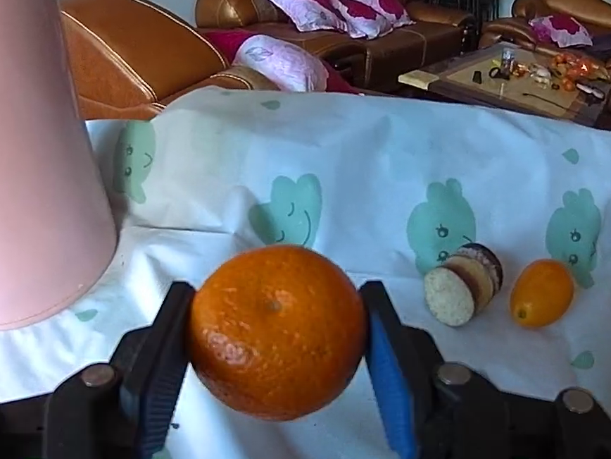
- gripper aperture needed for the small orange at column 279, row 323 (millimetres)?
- 42 mm
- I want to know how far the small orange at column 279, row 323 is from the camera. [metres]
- 0.093 m
